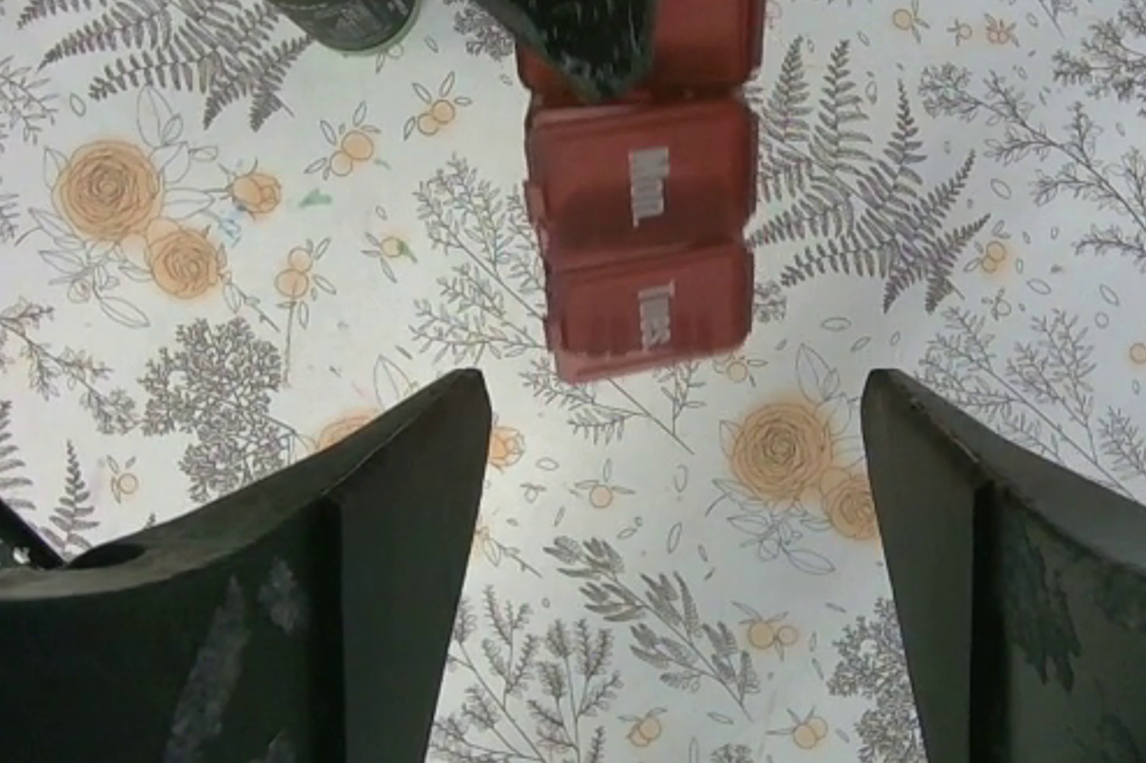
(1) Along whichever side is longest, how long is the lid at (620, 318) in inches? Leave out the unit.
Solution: 1.5
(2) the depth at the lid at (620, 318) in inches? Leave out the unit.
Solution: 6.7
